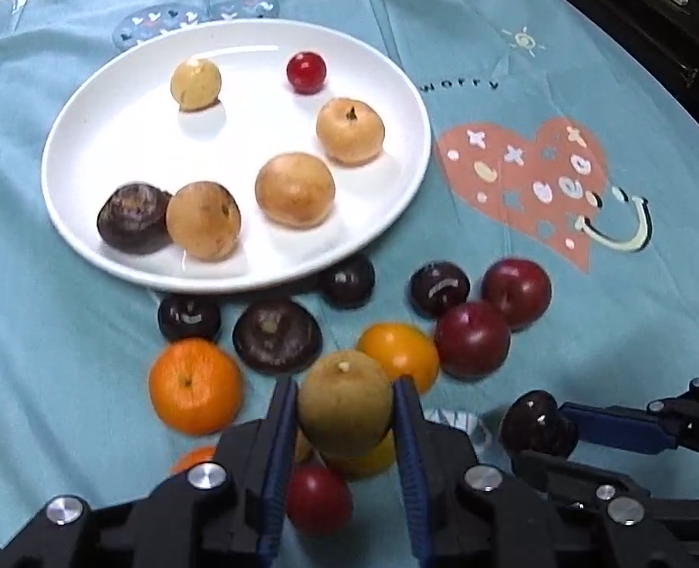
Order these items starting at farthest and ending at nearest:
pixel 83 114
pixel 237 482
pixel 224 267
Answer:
pixel 83 114 > pixel 224 267 > pixel 237 482

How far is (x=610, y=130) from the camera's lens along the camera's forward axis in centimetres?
35.7

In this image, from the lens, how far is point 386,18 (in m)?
0.41

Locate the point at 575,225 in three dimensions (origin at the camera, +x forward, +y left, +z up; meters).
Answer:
(0.307, -0.160, 0.040)

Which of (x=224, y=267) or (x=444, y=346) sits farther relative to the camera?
(x=224, y=267)

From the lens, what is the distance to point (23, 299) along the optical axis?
0.24 metres

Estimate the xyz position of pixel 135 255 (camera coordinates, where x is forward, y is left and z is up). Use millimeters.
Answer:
(244, 119, 15)

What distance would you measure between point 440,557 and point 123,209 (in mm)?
234

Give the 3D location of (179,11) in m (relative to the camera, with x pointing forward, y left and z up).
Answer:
(0.401, 0.172, 0.274)

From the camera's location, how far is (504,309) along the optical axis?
24.1 cm

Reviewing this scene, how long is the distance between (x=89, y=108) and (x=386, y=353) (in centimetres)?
27.1

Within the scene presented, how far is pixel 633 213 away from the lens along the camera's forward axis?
31.6cm

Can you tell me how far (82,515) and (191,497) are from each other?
0.02m

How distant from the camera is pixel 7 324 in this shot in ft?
0.75

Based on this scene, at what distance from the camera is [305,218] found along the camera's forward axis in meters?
0.26

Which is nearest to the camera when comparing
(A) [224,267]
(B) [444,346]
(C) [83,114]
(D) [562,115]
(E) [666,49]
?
(B) [444,346]

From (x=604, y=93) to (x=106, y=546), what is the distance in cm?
48.0

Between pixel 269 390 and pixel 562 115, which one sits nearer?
pixel 269 390

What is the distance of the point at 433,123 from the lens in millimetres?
340

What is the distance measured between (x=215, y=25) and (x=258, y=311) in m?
0.26

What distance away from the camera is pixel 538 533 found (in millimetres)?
63
